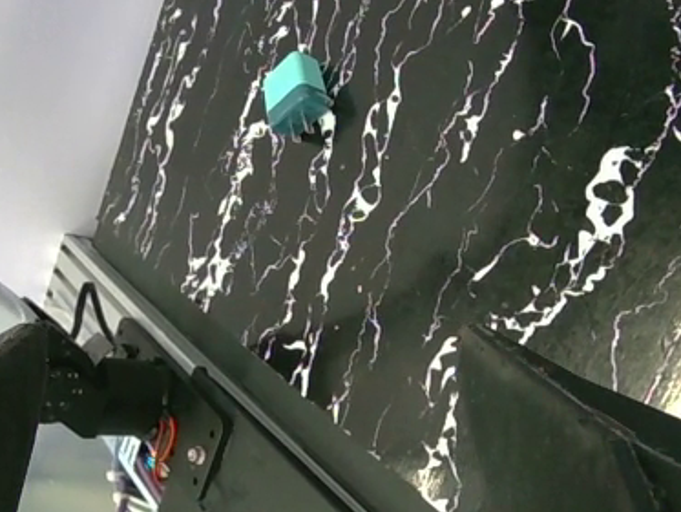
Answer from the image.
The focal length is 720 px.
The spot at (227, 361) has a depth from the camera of 56 centimetres.
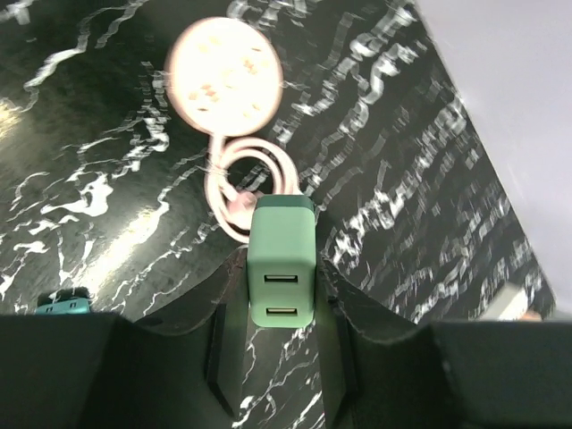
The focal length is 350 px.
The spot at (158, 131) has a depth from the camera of 32 centimetres.
